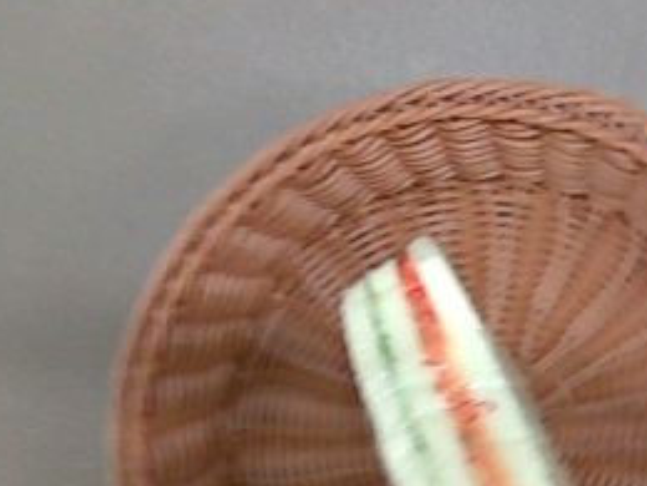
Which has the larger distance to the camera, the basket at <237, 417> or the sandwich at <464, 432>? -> the basket
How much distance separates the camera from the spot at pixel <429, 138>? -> ~38.1 cm
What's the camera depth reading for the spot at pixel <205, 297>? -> ~39.9 cm
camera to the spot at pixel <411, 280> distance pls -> ~37.5 cm
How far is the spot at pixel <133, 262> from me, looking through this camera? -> ~44.6 cm
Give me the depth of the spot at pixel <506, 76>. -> ~41.5 cm
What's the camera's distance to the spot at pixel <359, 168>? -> ~39.0 cm
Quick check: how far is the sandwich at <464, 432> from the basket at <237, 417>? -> ~13.2 cm
